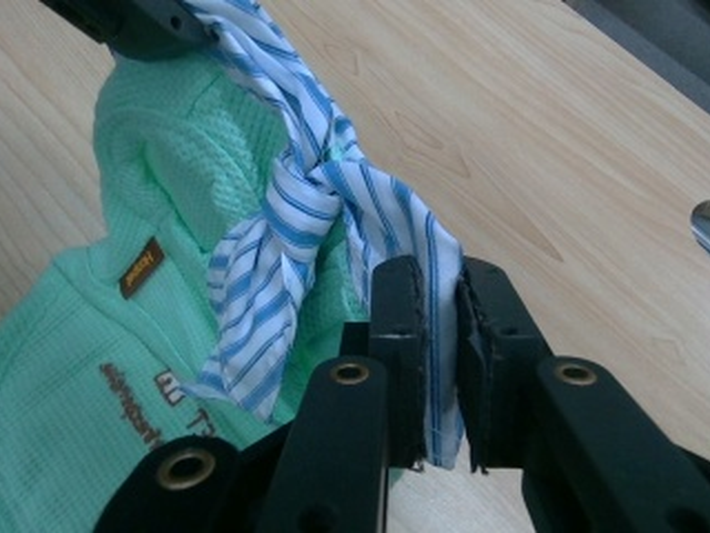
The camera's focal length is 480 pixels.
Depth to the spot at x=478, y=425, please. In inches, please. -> 3.0 in.
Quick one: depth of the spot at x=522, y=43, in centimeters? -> 33.3 cm.
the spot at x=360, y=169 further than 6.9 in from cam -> No.
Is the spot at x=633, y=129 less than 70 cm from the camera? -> Yes.
